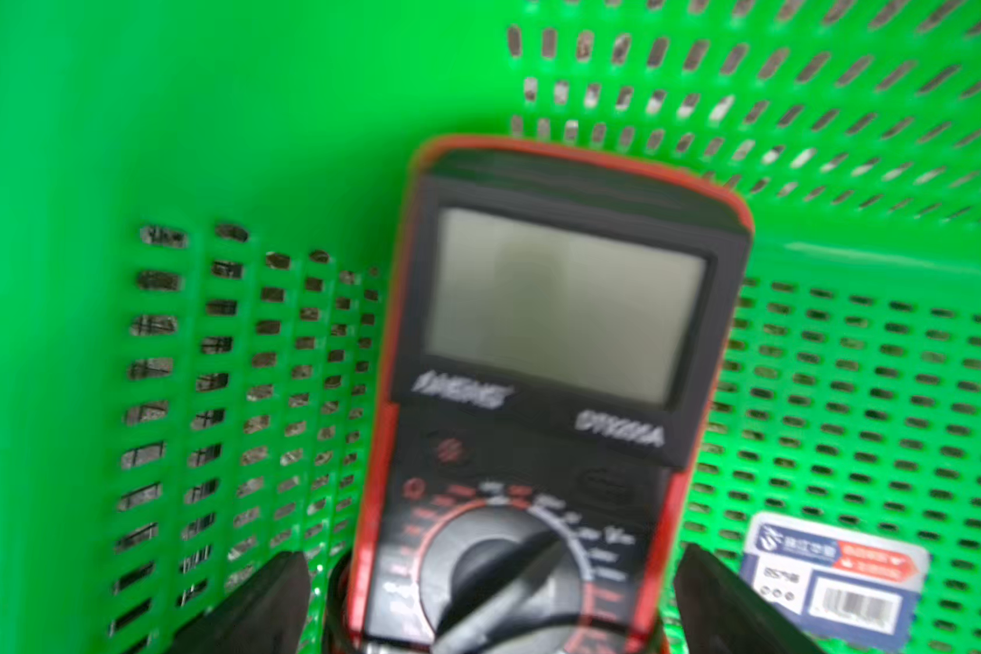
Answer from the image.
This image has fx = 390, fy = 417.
Should the hand be moved left or right to match up with the blue-and-white barcode sticker near 834,582?
Answer: right
Using the camera on my hand, how far up or down is the blue-and-white barcode sticker near 834,582 from where I point?
Answer: down: 3.3 centimeters
Camera distance of the blue-and-white barcode sticker near 834,582?
Answer: 12.8 centimeters
